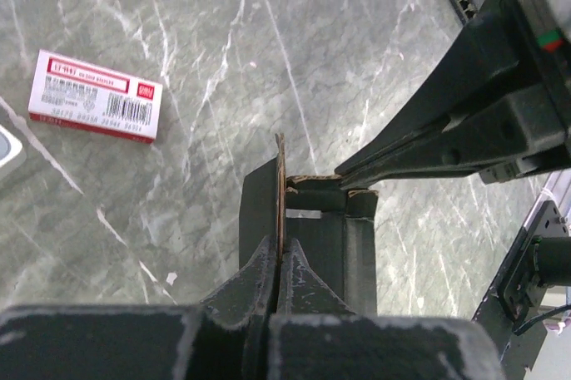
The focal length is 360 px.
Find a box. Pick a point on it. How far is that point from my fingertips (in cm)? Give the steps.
Where the fingertips would meet: at (283, 244), depth: about 14.9 cm
Box: at (87, 97), depth: about 21.3 cm
Ahead = object depth - fingertip depth = 21.3 - 14.9 = 6.4 cm
Right of the fingertips: about -12.0 cm
Down from the fingertips: about -8.0 cm
Total distance = sqrt(ahead^2 + right^2 + down^2) = sqrt(6.4^2 + (-12.0)^2 + (-8.0)^2) = 15.8 cm
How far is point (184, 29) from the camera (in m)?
0.266
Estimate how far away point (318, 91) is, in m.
0.326
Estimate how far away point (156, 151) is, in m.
0.244
